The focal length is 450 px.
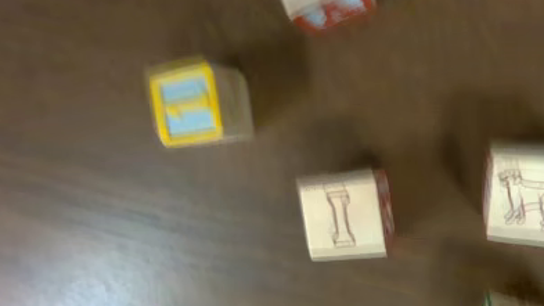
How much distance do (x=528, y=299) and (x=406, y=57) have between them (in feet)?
0.368

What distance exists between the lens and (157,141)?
23.4 centimetres

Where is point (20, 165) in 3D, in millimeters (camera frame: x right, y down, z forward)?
(-141, 8, 271)

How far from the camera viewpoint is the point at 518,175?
0.143 meters

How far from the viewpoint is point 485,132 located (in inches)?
6.83

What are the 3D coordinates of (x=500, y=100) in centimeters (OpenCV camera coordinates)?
(9.1, -2.1, 17.1)

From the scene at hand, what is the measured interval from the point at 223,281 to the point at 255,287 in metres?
0.017

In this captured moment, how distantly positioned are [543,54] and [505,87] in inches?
0.71

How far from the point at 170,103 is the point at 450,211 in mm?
125

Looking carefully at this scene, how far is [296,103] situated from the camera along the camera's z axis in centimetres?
20.4

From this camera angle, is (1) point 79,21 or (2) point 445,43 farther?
(1) point 79,21

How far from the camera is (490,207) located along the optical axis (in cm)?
14.7

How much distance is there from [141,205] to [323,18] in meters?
0.133

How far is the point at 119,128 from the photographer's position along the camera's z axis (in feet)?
0.795

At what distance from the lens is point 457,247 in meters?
0.181

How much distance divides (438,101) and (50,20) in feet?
0.670

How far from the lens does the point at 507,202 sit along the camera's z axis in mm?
145

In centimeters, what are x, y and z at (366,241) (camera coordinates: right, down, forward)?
(3.6, 3.3, 16.5)

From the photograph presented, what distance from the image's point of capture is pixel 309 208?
0.565ft

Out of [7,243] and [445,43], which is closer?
[445,43]

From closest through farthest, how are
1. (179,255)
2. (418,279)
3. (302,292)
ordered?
(418,279) < (302,292) < (179,255)

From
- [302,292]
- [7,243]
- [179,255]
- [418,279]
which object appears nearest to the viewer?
[418,279]

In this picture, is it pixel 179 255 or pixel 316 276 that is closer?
pixel 316 276
